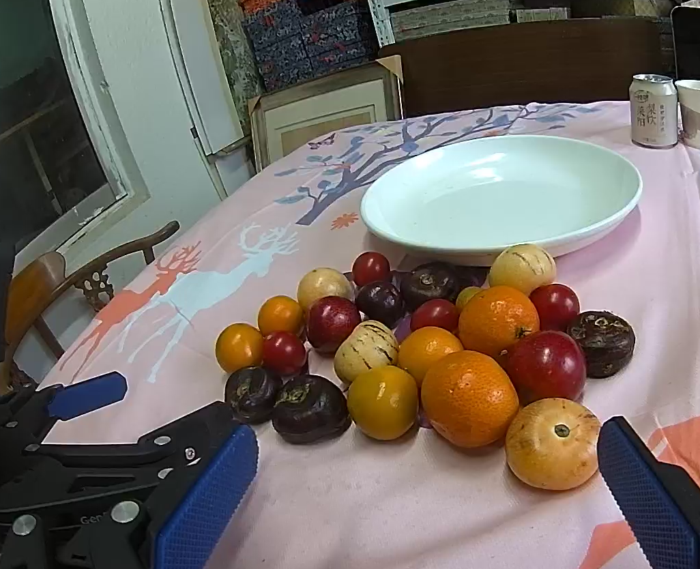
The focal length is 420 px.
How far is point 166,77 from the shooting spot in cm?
131.3

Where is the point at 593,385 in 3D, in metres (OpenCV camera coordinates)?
(0.127, 0.054, 0.191)

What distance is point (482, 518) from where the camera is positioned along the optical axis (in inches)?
6.21

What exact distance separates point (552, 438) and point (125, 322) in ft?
1.422

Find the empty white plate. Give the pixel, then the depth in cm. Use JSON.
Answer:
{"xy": [499, 199], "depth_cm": 38.3}

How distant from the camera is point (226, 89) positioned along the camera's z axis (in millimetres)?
1534

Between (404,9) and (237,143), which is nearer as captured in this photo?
(404,9)

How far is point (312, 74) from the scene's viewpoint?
1.524 m

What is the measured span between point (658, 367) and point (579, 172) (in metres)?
0.262

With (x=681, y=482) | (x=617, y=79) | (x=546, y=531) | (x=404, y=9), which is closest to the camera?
(x=681, y=482)

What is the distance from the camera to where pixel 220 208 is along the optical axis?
2.044 feet

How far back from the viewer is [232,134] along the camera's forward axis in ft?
5.283

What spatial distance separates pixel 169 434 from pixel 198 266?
34.4 cm

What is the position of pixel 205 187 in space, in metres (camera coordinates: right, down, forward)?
(-0.572, -0.371, 1.539)

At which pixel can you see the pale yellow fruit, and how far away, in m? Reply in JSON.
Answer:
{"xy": [554, 443], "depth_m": 0.148}

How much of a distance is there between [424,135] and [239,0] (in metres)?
1.414

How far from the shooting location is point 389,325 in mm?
285

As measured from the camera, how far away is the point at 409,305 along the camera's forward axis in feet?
0.947

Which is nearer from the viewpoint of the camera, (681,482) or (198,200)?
(681,482)
